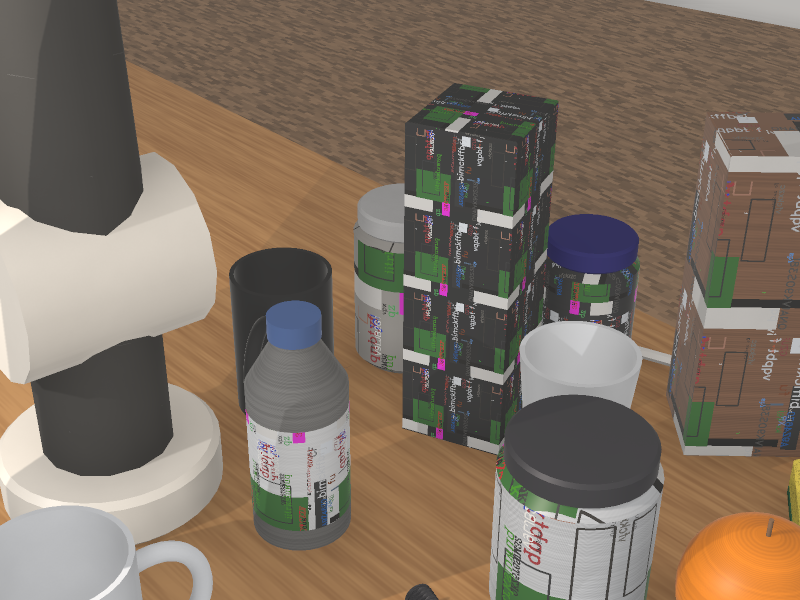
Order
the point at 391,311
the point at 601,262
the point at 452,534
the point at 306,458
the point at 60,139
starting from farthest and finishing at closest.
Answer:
the point at 391,311
the point at 601,262
the point at 452,534
the point at 306,458
the point at 60,139

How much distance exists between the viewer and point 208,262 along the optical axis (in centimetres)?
66.7

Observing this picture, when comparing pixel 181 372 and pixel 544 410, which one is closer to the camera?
pixel 544 410

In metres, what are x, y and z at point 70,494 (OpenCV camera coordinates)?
(-0.188, 0.111, 0.689)

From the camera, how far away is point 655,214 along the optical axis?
272.0 cm

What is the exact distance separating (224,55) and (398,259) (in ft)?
9.670

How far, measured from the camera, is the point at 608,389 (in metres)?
0.667

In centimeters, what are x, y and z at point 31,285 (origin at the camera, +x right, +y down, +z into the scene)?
(-18.6, -0.7, 60.9)

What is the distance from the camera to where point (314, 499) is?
0.684 meters

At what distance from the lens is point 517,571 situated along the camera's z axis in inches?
24.45

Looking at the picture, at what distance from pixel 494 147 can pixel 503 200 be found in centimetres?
3.2

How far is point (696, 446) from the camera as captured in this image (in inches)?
30.56

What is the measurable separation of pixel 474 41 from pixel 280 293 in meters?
3.044

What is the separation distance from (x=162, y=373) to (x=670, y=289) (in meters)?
1.853

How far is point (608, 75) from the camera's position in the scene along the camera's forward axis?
349.3 centimetres

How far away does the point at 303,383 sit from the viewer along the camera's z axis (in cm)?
65.1

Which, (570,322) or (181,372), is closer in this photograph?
(570,322)
